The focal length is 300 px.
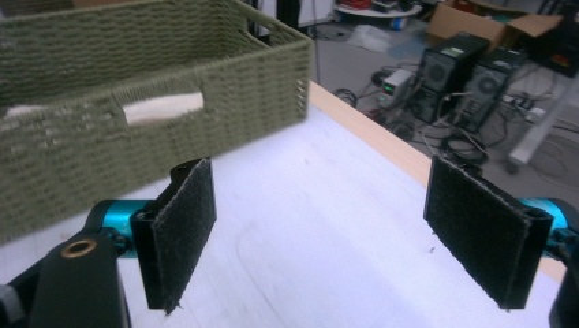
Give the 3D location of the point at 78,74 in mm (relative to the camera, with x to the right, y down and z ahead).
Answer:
(-327, -138, 457)

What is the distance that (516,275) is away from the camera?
0.06 m

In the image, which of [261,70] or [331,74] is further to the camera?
[331,74]

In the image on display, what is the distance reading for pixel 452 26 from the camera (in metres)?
2.20

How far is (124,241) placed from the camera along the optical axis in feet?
0.23

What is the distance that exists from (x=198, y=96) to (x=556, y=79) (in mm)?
2599

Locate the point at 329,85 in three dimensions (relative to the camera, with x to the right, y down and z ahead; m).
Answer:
(0.263, -0.505, 1.923)

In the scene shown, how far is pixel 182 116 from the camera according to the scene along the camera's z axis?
1.063 ft

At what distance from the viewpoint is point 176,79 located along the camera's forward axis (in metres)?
0.30

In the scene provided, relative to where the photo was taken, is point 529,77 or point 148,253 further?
point 529,77

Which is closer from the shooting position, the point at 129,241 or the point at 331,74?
the point at 129,241

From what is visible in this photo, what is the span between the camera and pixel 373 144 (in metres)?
0.44

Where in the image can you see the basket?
(138, 82)

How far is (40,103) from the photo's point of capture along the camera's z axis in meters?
0.44

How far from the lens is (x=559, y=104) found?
1.41m

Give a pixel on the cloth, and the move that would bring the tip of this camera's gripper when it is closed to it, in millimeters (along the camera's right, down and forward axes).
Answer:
(164, 108), offset (-137, -63, 194)

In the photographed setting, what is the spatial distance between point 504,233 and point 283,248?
0.803 ft

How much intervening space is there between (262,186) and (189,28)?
34.6 cm

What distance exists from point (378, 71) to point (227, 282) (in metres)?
2.03
